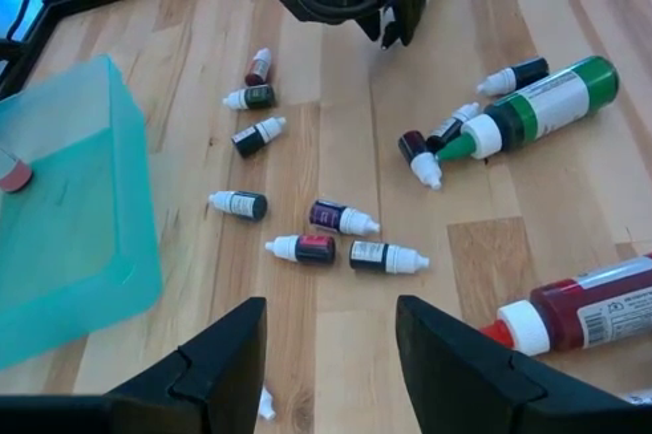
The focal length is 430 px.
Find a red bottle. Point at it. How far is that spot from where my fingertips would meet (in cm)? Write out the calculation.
Where the fingertips would meet: pixel (334, 318), depth ≈ 11.0 cm
Red bottle: pixel (642, 293), depth ≈ 20.1 cm
Forward = object depth − fingertip depth = 20.1 − 11.0 = 9.1 cm
Right of the fingertips ≈ 15.4 cm
Down from the fingertips ≈ 0.5 cm
Total distance = √(forward² + right² + down²) = √(9.1² + 15.4² + 0.5²) = 17.9 cm
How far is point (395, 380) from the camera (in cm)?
24.4
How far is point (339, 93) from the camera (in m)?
0.38
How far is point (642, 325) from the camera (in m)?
0.20
